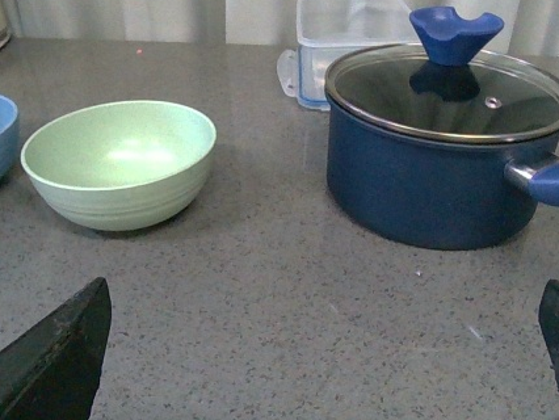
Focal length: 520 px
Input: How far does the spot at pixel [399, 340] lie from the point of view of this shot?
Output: 28.0 cm
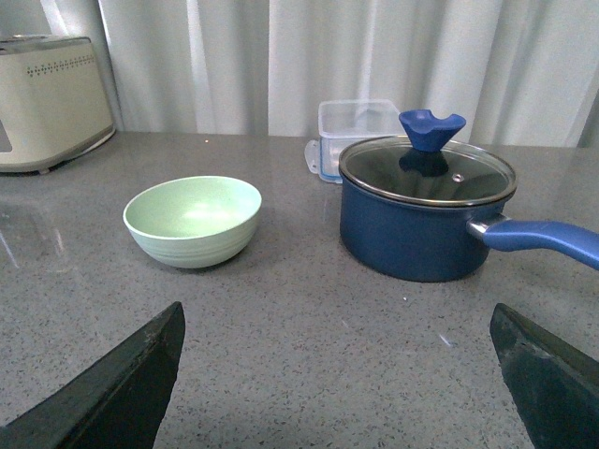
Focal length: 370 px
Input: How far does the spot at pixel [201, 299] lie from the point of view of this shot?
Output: 32.1 cm
